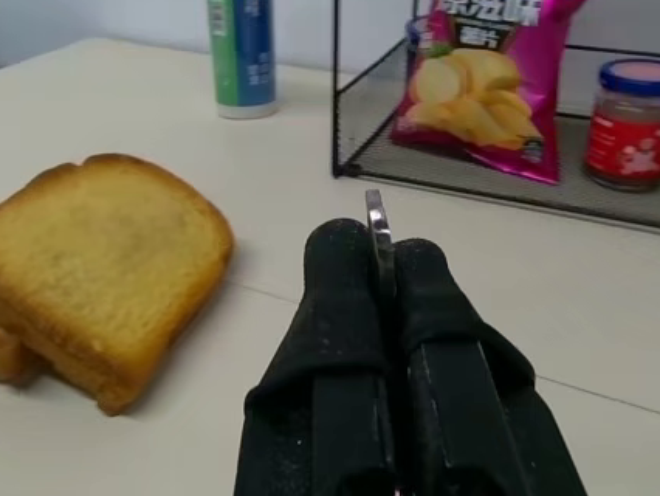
Input: What is the Euclidean distance between pixel (121, 39) and pixel (149, 378)? Give it in m. No need to be exact.
Output: 0.63
Input: Say the depth of pixel (121, 39). Give it in m. No need to be exact.
Output: 0.78
Input: What depth does the camera see pixel (185, 251) at? Give it in m. No need to be exact.
Output: 0.32
